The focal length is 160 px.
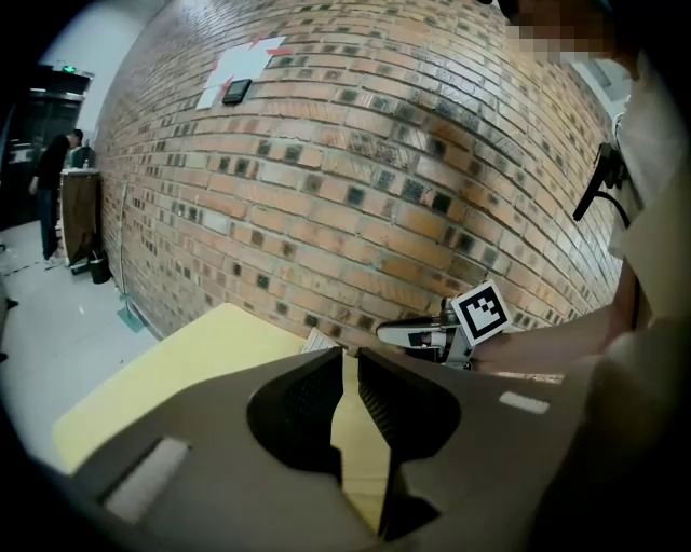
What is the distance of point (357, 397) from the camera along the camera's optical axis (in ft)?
1.165

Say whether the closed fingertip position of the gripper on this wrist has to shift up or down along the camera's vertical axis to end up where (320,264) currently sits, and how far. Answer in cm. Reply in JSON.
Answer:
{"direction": "up", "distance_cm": 7.2}

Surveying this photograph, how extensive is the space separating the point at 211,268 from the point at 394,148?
66.5 centimetres

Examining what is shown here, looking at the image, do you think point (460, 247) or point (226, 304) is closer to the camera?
point (460, 247)

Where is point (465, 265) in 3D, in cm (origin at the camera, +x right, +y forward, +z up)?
(30.9, 36.8, 1.6)

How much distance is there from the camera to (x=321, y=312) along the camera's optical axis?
0.456 meters

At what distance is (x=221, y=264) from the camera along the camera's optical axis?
460 mm

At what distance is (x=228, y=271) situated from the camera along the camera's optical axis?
0.463 meters

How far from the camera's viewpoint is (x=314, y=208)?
0.377 metres

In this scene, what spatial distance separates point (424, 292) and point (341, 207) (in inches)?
11.91

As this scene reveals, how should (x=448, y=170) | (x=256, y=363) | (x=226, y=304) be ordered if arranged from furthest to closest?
1. (x=226, y=304)
2. (x=256, y=363)
3. (x=448, y=170)

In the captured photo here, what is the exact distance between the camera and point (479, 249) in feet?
1.150

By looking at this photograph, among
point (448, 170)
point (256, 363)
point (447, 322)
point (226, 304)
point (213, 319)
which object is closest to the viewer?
point (447, 322)

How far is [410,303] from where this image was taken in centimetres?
41.5

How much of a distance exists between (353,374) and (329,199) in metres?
0.475

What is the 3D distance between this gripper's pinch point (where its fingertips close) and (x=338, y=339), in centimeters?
39.9

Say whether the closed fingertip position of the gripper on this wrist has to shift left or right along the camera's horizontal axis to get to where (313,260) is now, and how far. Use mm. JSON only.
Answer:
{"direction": "left", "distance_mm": 94}

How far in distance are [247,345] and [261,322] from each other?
0.346ft

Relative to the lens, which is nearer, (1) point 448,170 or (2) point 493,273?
(1) point 448,170

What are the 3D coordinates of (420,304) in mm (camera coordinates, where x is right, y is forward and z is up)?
(199, 412, -89)

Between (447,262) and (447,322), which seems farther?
(447,262)

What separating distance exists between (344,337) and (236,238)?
44.3cm

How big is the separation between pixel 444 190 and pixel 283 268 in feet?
1.503

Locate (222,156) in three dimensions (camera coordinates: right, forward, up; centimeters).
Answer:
(-37.4, 35.8, 34.8)

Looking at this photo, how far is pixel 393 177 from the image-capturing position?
0.334 m

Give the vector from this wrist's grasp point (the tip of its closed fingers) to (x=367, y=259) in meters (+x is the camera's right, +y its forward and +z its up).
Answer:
(0.043, 0.287, 0.084)

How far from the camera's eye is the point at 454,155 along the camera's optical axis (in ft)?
0.975
